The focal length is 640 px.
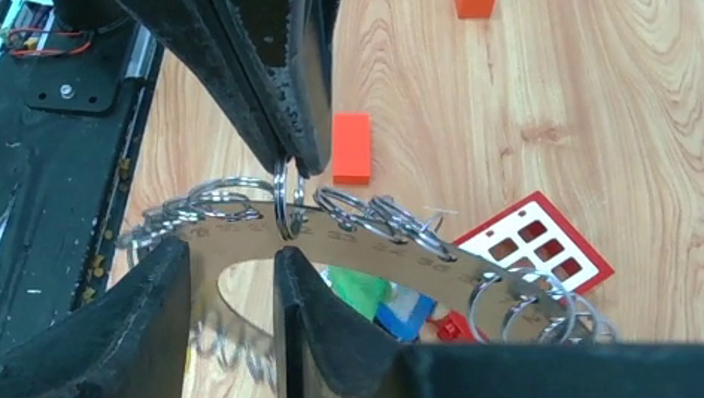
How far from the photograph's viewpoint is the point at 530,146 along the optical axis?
0.466 metres

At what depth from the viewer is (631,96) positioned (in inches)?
19.31

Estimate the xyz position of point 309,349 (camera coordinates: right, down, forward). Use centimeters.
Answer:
(-0.6, 2.0, 8.5)

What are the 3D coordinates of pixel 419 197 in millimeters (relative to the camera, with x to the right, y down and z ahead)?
(44, -1, 442)

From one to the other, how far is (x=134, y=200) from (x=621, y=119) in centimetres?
34.6

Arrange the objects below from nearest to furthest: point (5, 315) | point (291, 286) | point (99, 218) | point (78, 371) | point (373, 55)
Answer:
point (78, 371), point (291, 286), point (5, 315), point (99, 218), point (373, 55)

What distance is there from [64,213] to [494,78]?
32.6 cm

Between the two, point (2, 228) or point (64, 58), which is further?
point (64, 58)

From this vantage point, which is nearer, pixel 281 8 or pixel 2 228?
pixel 281 8

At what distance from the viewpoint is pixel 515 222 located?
1.312ft

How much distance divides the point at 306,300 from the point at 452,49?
0.428 m

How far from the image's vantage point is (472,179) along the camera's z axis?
0.451 metres

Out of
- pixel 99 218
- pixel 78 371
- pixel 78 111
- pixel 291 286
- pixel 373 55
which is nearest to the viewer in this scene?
pixel 78 371

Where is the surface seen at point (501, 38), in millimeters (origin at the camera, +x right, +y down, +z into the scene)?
(113, -125, 511)

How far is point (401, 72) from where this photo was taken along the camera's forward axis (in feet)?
1.613

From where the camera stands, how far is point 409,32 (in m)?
0.510

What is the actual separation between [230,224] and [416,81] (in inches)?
14.32

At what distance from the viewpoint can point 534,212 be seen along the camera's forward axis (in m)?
0.404

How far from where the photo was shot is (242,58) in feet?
0.339

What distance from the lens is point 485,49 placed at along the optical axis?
19.86 inches

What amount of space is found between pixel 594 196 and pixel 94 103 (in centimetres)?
35.7

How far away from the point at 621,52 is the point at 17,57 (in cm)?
46.7

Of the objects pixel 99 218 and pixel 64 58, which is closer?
pixel 99 218
